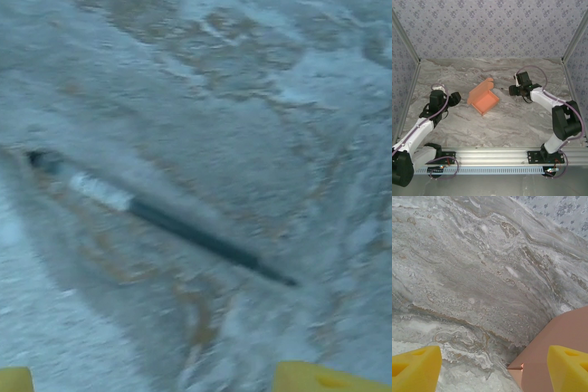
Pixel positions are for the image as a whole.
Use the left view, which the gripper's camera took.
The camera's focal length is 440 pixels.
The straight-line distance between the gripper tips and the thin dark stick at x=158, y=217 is 10.6 cm.
